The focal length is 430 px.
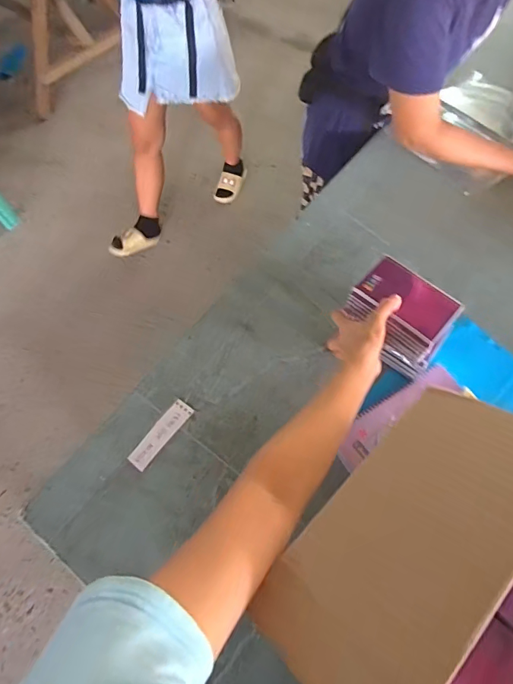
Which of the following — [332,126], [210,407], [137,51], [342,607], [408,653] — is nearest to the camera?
[408,653]

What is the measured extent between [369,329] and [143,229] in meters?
1.655

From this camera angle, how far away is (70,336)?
90.13 inches

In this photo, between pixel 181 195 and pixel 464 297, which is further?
pixel 181 195

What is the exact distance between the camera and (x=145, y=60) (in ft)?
4.753

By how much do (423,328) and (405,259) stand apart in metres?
0.233

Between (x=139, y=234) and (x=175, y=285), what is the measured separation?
36.8 centimetres

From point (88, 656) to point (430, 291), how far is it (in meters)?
0.569

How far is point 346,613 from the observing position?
312mm

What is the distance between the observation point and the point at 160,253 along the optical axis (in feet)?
7.174

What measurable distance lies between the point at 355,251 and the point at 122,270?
5.616 ft

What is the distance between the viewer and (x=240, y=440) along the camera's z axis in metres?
0.634

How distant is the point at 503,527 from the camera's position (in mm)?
311

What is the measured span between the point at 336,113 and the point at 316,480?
0.855 m

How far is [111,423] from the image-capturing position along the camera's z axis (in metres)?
0.662

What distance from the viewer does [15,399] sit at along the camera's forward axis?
1.739 m

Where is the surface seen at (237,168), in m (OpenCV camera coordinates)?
(-0.104, -0.936, 2.304)

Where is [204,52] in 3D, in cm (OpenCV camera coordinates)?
(-17.1, -95.4, 140.5)

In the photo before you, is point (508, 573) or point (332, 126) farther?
point (332, 126)

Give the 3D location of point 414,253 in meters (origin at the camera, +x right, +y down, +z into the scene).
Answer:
(0.288, -0.162, 0.779)

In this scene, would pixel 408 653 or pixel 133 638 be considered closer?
pixel 133 638

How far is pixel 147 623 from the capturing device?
236 mm

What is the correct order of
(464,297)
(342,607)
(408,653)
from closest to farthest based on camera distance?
(408,653) → (342,607) → (464,297)
